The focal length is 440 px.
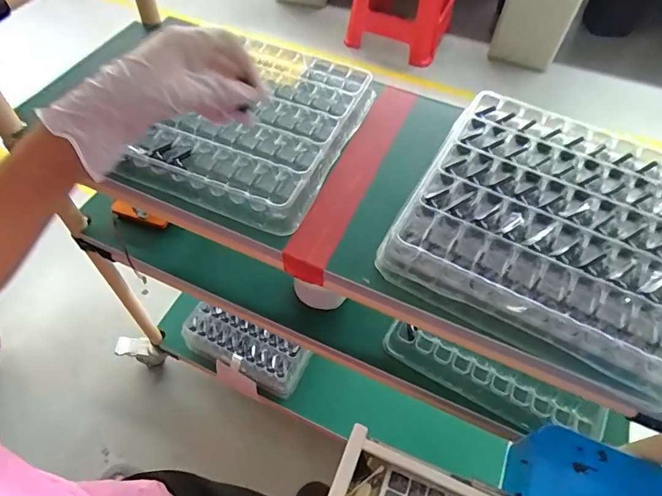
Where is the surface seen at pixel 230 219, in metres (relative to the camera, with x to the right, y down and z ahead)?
(-0.102, -0.029, 0.443)

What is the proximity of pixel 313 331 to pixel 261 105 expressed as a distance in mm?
293

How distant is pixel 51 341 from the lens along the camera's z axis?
1065 millimetres

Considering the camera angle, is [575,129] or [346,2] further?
[346,2]

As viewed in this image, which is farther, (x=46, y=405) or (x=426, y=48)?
(x=426, y=48)

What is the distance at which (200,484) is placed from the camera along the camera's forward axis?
509mm

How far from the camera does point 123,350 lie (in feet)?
3.36

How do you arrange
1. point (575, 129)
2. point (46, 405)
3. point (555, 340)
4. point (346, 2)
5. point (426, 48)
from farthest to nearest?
point (346, 2)
point (426, 48)
point (46, 405)
point (575, 129)
point (555, 340)

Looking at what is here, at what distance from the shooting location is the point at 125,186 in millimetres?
455

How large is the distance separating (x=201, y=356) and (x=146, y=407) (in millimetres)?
226

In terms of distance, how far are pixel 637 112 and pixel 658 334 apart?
6.847 feet

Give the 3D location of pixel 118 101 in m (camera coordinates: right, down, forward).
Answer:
(-0.146, -0.101, 0.300)

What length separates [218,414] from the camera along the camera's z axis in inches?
40.52

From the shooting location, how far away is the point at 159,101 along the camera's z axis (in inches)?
12.08

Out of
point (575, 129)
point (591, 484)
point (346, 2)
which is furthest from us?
point (346, 2)

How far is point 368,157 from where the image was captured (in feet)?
1.72

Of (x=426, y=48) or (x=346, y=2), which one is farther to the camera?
(x=346, y=2)

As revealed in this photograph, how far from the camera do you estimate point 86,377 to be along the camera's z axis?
1048 millimetres

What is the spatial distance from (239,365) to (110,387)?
395mm

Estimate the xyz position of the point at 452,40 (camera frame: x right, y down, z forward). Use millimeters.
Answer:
(525, -905, 1939)

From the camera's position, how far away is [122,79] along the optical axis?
0.30 m

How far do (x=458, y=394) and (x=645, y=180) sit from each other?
0.983ft

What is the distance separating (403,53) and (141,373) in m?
1.58
